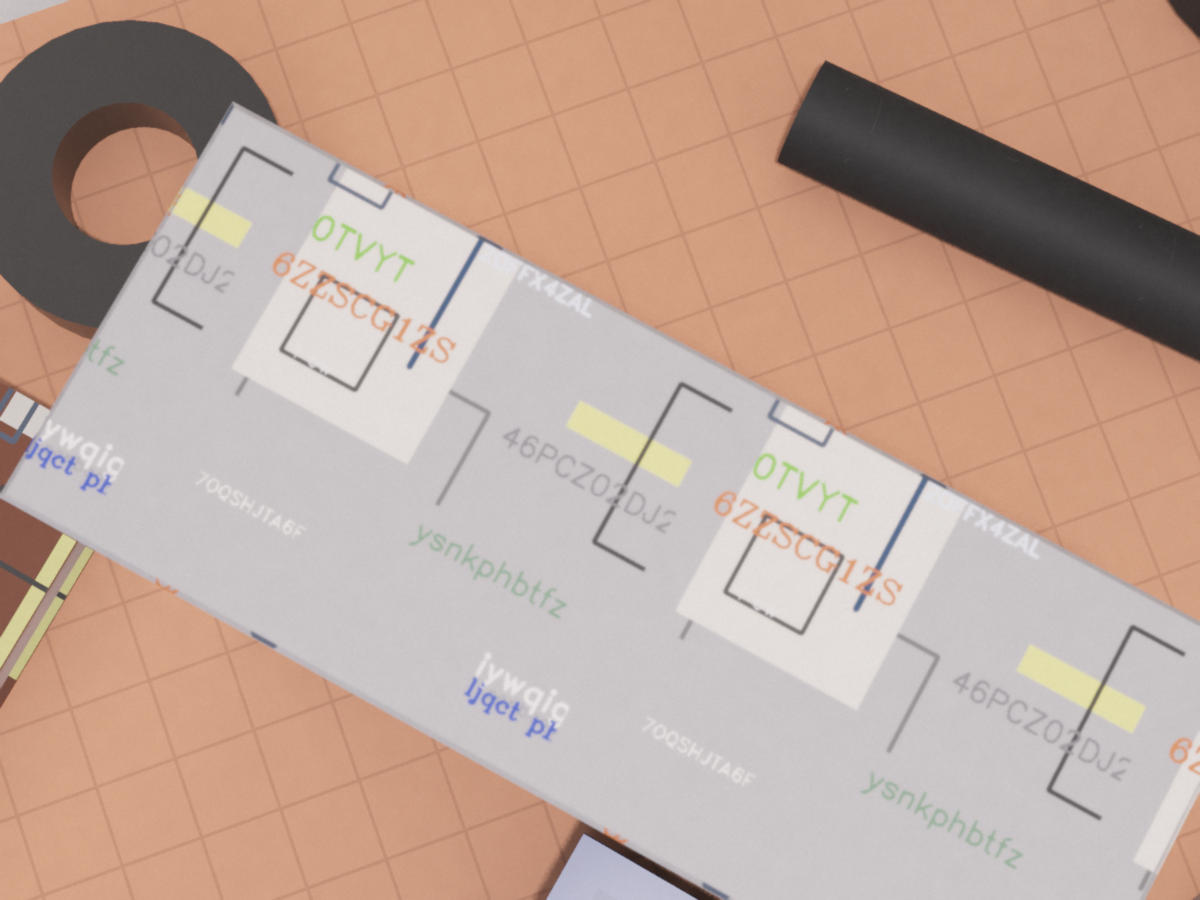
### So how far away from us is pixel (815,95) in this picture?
~51.9 cm.

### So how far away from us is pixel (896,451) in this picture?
~53.3 cm.

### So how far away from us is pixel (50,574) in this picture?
~51.0 cm.

